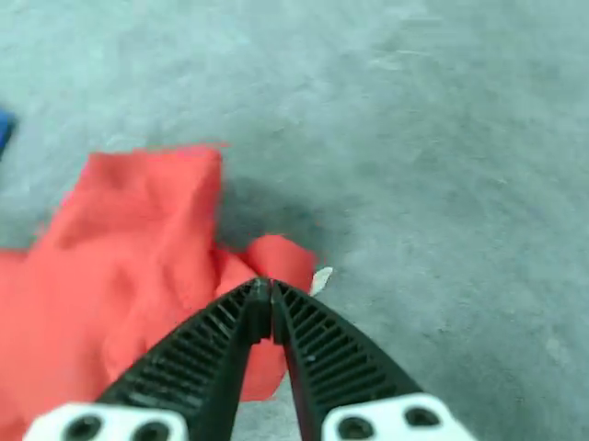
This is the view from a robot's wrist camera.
Prompt: Report the depth value at pixel (x=511, y=94). (in inches) A rough figure will do.
Response: Somewhere near 9 inches.

Prompt: Compute the depth of pixel (x=262, y=145) in camera coordinates. (in inches) A rough figure will do.
Response: Somewhere near 9 inches.

Prompt: Please compute the straight-line distance between pixel (x=390, y=170) and pixel (x=262, y=145). (in inches) A rough figure will do.
Response: ~3 inches

Prompt: Next: pixel (x=583, y=390) or pixel (x=249, y=318), which is closer to the camera?
Response: Pixel (x=249, y=318).

Prompt: depth from camera for pixel (x=508, y=47)
(in inches) A rough figure will do.
Response: About 9 inches.

